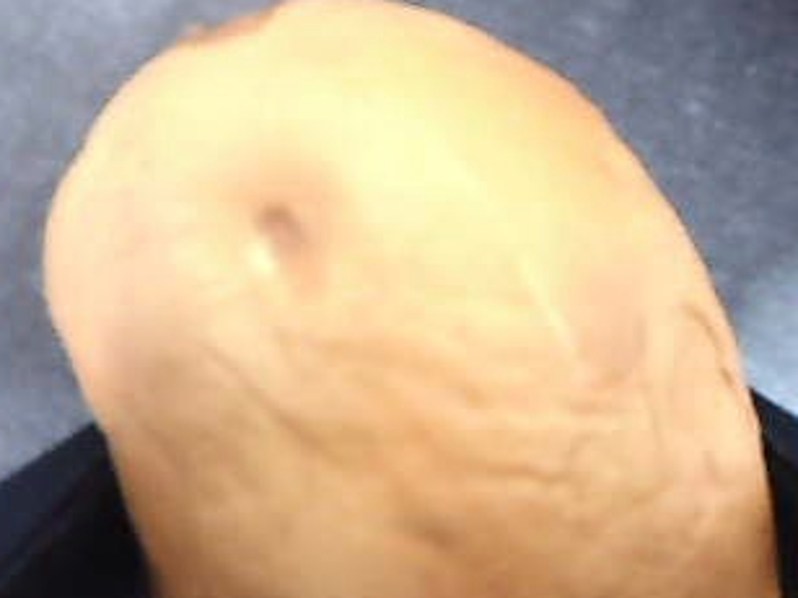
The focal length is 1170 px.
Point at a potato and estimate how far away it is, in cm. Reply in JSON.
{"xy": [428, 412], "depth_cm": 8.4}
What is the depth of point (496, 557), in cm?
8.5
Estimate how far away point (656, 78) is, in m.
0.158
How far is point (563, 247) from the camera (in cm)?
8.9
